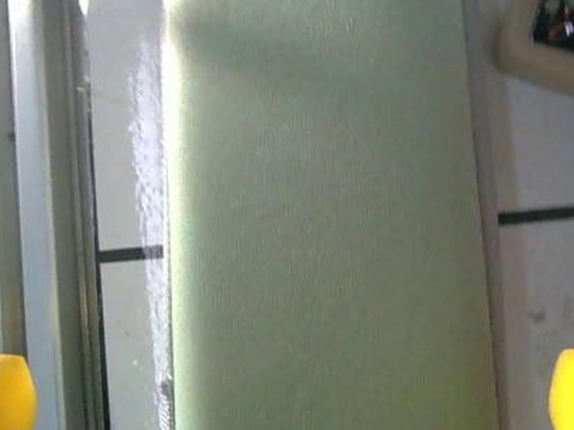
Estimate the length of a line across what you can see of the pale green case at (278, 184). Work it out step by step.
Actual size ~ 6.5 cm
Edge pixels: (169, 188), (477, 177)
Size in the image = sqrt((477 - 169)**2 + (188 - 177)**2) = 308 px
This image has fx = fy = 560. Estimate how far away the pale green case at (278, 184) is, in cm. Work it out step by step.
Distance from the camera = focal length * actual size / size in the image = 560 * 6.5 / 308 = 11.8 cm
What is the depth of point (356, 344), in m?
0.110
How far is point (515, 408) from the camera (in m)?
0.150
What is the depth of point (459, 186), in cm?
11.4
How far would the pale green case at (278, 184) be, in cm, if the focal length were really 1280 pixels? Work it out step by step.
Distance from the camera = focal length * actual size / size in the image = 1280 * 6.5 / 308 = 27.0 cm
